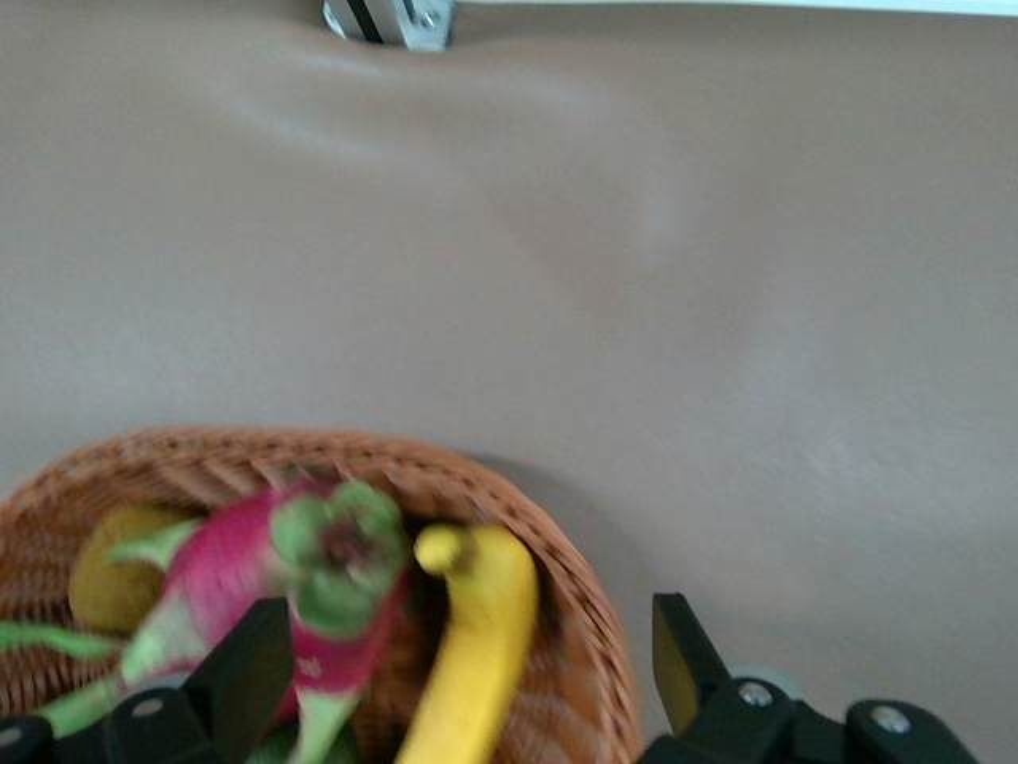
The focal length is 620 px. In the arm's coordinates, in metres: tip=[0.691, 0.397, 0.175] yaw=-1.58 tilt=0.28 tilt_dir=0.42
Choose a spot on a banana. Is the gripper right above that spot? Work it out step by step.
Banana: pixel (485, 565)
Spot straight below the gripper: (515, 555)
Error right in the picture ≈ -0.013 m
Error up in the picture ≈ -0.003 m
Picture right, in the arm's axes = (cos(yaw), sin(yaw)) = (cos(-1.58), sin(-1.58)) = (-0.009, -1.000)
Picture up, in the arm's axes = (-sin(yaw), cos(yaw)) = (1.000, -0.009)
Move = error right * picture right + error up * picture up = -0.013 * (-0.009, -1.000) + (-0.003) * (1.000, -0.009) = (-0.003, 0.013) m
New position = tip + move = (0.691, 0.397) + (-0.003, 0.013) = (0.688, 0.410) m
Distance to move = sqrt((-0.003)^2 + 0.013^2) = 0.013 m
Lined up (within 0.02 m)? 0.013 < 0.02, so yes
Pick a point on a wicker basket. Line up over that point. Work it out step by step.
Wicker basket: pixel (575, 707)
Spot straight below the gripper: (515, 555)
Error right in the picture ≈ 0.023 m
Error up in the picture ≈ -0.069 m
Picture right, in the arm's axes = (cos(yaw), sin(yaw)) = (cos(-1.58), sin(-1.58)) = (-0.009, -1.000)
Picture up, in the arm's axes = (-sin(yaw), cos(yaw)) = (1.000, -0.009)
Move = error right * picture right + error up * picture up = 0.023 * (-0.009, -1.000) + (-0.069) * (1.000, -0.009) = (-0.069, -0.022) m
New position = tip + move = (0.691, 0.397) + (-0.069, -0.022) = (0.622, 0.375) m
Distance to move = sqrt((-0.069)^2 + (-0.022)^2) = 0.072 m
Lined up before the move (within 0.02 m)? 0.072 >= 0.02, so no
